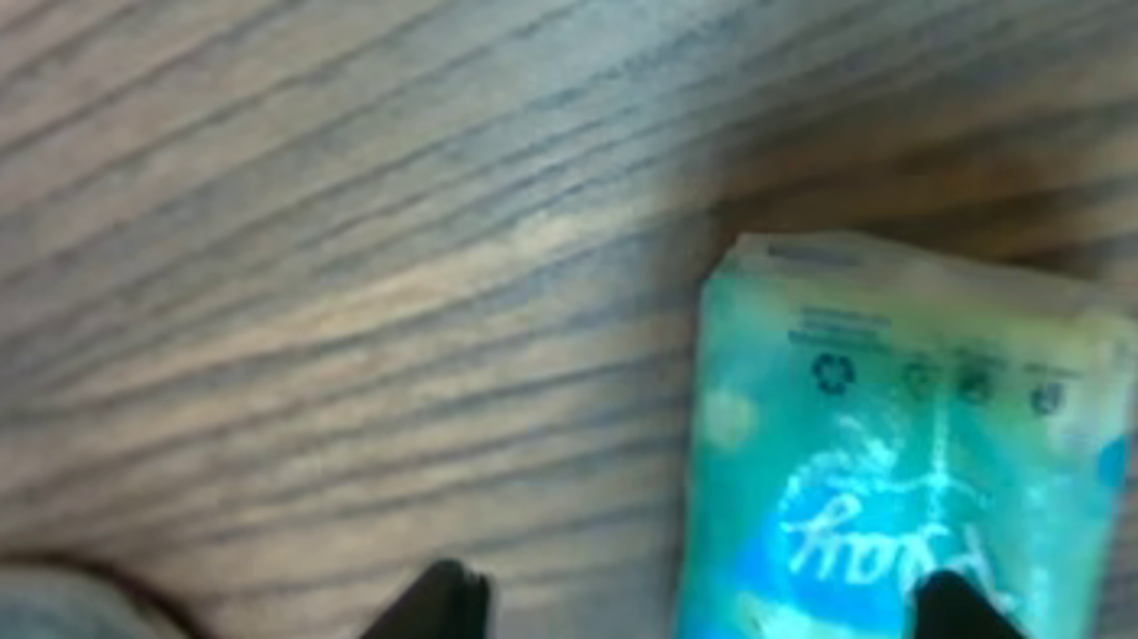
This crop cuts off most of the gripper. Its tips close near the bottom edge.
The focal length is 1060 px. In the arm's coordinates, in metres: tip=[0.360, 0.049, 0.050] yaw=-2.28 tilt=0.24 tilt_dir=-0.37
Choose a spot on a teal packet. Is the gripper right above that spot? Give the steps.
Teal packet: at (919, 374)
Spot straight below the gripper: (742, 512)
Gap right in the picture ≈ 0.019 m
Gap up in the picture ≈ 0.016 m
Picture right, in the arm's axes = (cos(yaw), sin(yaw)) = (cos(-2.28), sin(-2.28)) = (-0.651, -0.759)
Picture up, in the arm's axes = (-sin(yaw), cos(yaw)) = (0.759, -0.651)
Move = gap right * picture right + gap up * picture up = 0.019 * (-0.651, -0.759) + 0.016 * (0.759, -0.651) = (0.000, -0.025) m
New position = tip + move = (0.360, 0.049) + (0.000, -0.025) = (0.360, 0.024) m
Distance to move = sqrt(0.000^2 + (-0.025)^2) = 0.025 m
Lined up (within 0.02 m)? 0.025 >= 0.02, so no
